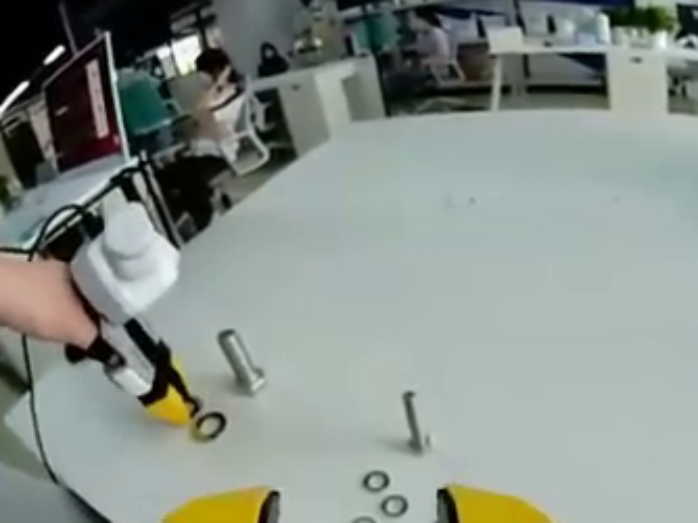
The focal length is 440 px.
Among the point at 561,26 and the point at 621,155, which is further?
the point at 561,26

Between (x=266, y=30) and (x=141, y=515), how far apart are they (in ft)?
19.164

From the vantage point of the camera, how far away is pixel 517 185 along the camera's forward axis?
66.8cm

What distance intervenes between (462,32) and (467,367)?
5667 millimetres

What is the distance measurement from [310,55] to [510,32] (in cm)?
279.7

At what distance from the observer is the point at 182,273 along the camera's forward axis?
2.228 feet

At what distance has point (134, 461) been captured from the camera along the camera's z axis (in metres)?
0.351

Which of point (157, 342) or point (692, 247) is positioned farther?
point (692, 247)

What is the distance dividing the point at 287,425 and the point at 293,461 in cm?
4.0

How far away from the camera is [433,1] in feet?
16.418

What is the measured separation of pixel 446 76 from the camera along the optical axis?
4.460 metres

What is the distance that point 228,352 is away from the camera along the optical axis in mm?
380

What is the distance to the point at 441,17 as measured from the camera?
499.5 cm

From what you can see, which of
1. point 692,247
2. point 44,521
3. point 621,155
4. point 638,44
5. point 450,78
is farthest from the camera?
point 450,78

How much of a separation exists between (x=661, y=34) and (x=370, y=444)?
11.831 feet

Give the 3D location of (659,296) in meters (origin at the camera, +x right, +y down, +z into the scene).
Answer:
(0.317, 0.028, 0.373)

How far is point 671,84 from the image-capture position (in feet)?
10.761

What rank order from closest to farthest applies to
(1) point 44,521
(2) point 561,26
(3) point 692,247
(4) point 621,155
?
1. (1) point 44,521
2. (3) point 692,247
3. (4) point 621,155
4. (2) point 561,26

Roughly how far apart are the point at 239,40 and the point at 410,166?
529.7cm

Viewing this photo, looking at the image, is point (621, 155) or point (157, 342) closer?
point (157, 342)

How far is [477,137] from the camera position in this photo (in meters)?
0.935

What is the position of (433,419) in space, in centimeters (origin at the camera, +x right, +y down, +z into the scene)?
(6.7, 12.3, 32.8)

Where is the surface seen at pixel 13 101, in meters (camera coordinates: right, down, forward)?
(-4.107, -2.101, 4.077)
